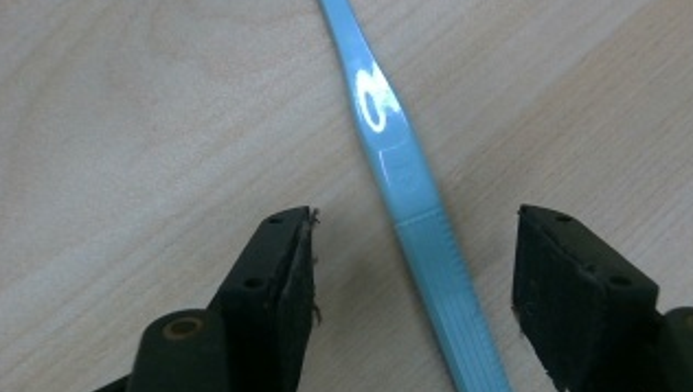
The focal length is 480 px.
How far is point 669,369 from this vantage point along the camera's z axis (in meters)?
0.057

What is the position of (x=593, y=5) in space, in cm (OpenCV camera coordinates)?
(6.4, -5.0, 12.1)

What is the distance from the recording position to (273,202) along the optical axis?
0.118 metres

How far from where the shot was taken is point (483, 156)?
120 mm

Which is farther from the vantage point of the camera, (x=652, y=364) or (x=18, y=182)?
(x=18, y=182)

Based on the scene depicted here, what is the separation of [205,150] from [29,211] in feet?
0.140

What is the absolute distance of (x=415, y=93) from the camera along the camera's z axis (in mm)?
119

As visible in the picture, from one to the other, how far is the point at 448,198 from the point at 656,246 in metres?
0.059

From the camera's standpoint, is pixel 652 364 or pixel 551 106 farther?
pixel 551 106

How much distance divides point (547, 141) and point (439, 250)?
41 millimetres

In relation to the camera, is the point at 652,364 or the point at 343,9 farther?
the point at 343,9

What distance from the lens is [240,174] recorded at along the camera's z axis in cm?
11.8

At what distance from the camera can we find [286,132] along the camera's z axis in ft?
0.387

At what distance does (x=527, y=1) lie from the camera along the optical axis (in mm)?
120

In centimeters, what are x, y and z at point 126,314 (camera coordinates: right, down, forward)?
(-5.3, 2.9, 11.7)

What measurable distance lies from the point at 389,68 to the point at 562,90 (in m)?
0.046

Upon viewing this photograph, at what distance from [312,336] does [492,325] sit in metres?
0.046

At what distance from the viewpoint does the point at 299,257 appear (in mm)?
83

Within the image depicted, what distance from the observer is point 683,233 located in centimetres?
12.2

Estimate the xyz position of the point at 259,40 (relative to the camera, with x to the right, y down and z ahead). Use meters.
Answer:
(-0.021, -0.038, 0.118)

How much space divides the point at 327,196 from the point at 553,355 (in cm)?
6.3
